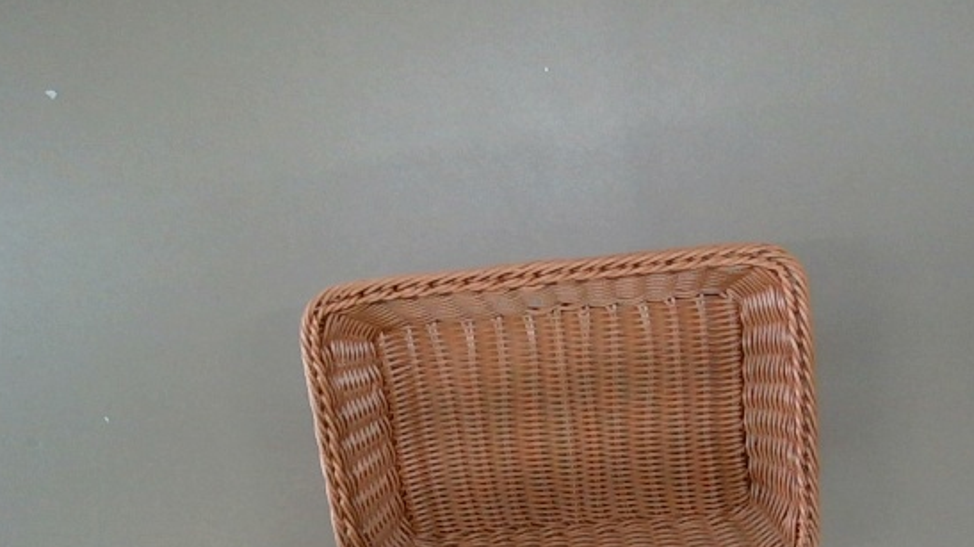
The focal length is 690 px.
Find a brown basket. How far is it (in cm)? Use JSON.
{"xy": [556, 275], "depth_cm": 45.8}
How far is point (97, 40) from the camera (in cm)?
48.8
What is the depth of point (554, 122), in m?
0.49
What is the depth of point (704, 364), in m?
0.52
